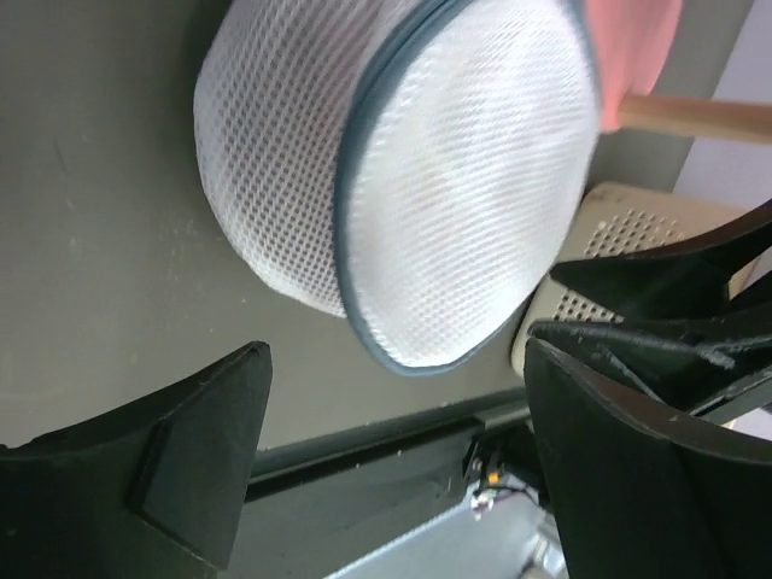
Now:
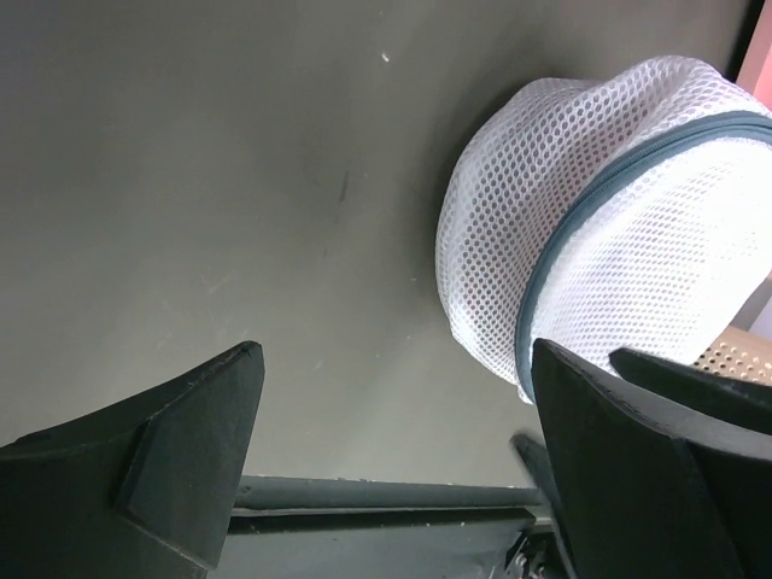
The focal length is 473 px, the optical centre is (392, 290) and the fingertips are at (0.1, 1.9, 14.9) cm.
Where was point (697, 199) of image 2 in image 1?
[495, 79]
